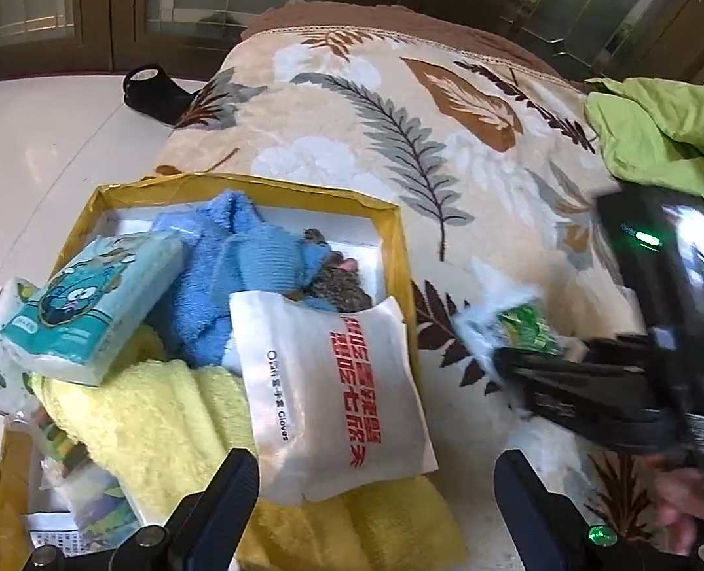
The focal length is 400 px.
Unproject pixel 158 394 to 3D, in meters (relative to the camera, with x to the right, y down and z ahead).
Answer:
(-0.067, 0.035, 0.125)

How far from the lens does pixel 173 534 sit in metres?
0.067

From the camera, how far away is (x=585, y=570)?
5.4cm

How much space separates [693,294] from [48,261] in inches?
35.21

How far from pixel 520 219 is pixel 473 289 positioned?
3.79 inches

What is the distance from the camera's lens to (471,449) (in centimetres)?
21.3

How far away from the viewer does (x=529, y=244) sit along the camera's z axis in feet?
1.005

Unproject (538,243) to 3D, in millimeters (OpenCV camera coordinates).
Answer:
(153, -39, 310)

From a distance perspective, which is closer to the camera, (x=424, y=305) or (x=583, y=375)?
(x=583, y=375)

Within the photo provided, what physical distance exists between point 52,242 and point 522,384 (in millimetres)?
858

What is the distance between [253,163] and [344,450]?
22.3 cm

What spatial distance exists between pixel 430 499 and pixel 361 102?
333 millimetres

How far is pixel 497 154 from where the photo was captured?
0.363 meters

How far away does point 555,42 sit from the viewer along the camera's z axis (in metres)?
0.815

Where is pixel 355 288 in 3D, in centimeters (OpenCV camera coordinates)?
(0.2, 0.1, 19.2)

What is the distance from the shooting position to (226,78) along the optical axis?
1.155 ft

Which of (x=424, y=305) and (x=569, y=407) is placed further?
(x=424, y=305)

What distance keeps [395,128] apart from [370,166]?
0.213 feet

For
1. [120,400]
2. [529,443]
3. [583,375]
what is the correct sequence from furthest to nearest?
1. [529,443]
2. [583,375]
3. [120,400]

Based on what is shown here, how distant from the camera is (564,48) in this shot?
0.818 m

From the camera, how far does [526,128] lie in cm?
42.0

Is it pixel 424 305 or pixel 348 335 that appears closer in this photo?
pixel 348 335

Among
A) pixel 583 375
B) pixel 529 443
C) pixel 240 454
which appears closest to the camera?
pixel 240 454
